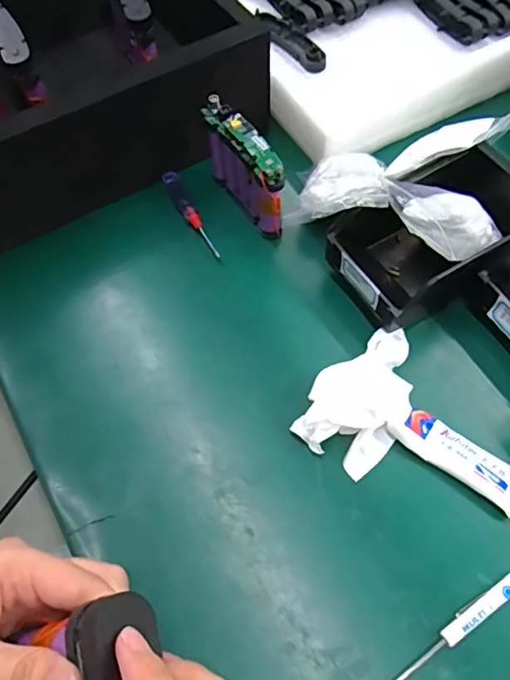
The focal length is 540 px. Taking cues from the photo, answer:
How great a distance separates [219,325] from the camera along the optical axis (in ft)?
1.634

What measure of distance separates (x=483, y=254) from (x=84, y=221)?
39.5 centimetres

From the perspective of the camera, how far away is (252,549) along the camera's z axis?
400 mm

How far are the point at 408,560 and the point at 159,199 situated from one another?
421mm

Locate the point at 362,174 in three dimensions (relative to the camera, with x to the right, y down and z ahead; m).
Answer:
(0.097, -0.149, 0.490)

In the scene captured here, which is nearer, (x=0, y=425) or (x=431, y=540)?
(x=431, y=540)

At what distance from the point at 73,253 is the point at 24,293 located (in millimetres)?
63

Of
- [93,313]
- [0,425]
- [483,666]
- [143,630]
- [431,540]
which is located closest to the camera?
[143,630]

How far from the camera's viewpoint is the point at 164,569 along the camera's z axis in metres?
0.394

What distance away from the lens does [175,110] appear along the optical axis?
0.549 metres

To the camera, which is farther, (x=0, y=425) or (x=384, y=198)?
(x=0, y=425)

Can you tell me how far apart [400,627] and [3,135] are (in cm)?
49.7

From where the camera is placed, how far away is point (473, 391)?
1.522 ft

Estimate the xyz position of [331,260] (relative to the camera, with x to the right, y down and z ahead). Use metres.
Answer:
(0.070, -0.073, 0.497)

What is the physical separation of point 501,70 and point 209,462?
51.9 centimetres

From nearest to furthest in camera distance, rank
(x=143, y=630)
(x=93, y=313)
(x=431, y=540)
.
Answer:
1. (x=143, y=630)
2. (x=431, y=540)
3. (x=93, y=313)

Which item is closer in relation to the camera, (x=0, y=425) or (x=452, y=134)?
(x=452, y=134)

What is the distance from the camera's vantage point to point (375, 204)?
462mm

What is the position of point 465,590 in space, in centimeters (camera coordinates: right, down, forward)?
(14.9, 17.7, 38.2)

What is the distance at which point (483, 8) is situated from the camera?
647 millimetres

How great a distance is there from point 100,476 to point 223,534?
0.350ft

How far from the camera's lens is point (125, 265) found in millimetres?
544

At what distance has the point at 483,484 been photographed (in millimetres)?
410
